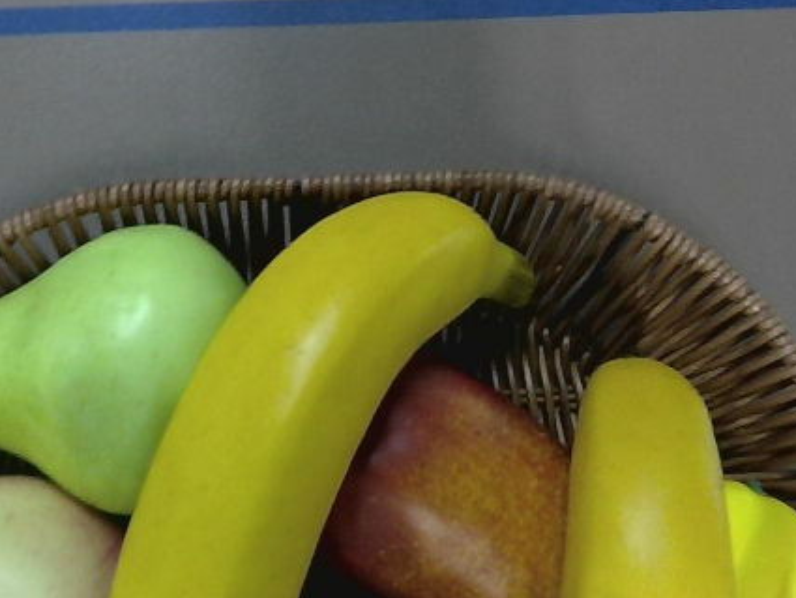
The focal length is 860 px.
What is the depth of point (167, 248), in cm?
22.2
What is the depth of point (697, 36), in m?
0.317
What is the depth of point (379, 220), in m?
0.206
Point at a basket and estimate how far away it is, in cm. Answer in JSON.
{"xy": [630, 285], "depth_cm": 26.6}
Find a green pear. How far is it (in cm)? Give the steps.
Location: (68, 373)
Opposite edges: (21, 456), (136, 227)
Size in the image = √((136 − 21)² + (456 − 227)²) = 256 px
Actual size ≈ 6.5 cm
Depth = focal length × actual size ÷ size in the image = 860 × 6.5 ÷ 256 = 21.8 cm
